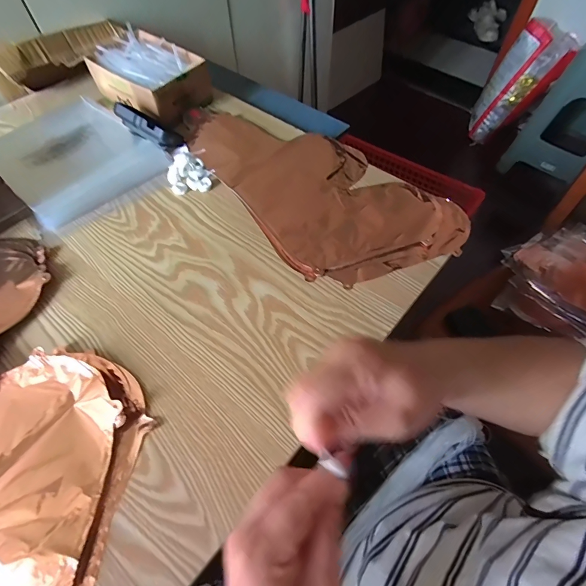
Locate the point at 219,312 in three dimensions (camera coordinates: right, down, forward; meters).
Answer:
(-0.088, 0.023, 0.426)

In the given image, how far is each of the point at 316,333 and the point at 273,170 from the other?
11.00 inches

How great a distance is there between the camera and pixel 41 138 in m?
0.592

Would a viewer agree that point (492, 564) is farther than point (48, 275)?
No

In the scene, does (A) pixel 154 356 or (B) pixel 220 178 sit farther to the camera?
(B) pixel 220 178

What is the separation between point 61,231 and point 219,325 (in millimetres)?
287

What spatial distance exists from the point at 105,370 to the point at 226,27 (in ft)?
3.297

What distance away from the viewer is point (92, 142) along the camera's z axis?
1.908 ft

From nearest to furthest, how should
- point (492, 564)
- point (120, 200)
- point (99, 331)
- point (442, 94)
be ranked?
point (492, 564) → point (99, 331) → point (120, 200) → point (442, 94)

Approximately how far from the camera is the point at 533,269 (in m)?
0.738

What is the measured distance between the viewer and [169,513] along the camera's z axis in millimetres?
316

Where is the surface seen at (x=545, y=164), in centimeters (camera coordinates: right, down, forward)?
(120.9, -61.6, 169.9)

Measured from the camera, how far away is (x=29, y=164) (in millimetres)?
556

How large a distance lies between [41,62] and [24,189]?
30.9 cm

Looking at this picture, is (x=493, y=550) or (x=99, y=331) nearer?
(x=493, y=550)

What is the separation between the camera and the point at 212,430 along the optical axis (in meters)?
0.353

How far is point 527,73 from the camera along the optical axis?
6.202 feet

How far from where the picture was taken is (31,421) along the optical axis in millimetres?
353

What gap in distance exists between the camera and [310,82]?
125.7cm

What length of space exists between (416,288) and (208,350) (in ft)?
0.856

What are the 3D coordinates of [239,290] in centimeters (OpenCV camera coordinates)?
(-6.7, -0.3, 44.2)

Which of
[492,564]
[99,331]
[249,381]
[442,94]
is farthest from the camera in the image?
[442,94]

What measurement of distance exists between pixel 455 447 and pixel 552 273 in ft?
1.509
